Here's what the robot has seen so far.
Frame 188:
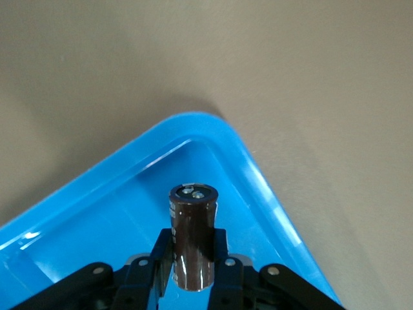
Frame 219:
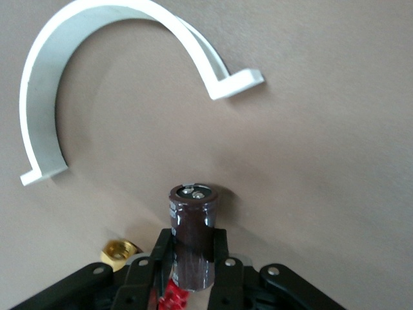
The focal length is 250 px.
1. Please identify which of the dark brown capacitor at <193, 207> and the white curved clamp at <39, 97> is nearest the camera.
The dark brown capacitor, it seems.
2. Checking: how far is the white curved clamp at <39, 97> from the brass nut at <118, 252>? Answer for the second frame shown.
About 13.3 cm, straight-line.
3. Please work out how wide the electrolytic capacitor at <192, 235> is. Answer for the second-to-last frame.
It's about 2.4 cm across.
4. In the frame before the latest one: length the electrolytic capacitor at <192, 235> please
Roughly 6.6 cm.
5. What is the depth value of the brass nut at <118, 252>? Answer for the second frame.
Close to 19.5 cm.
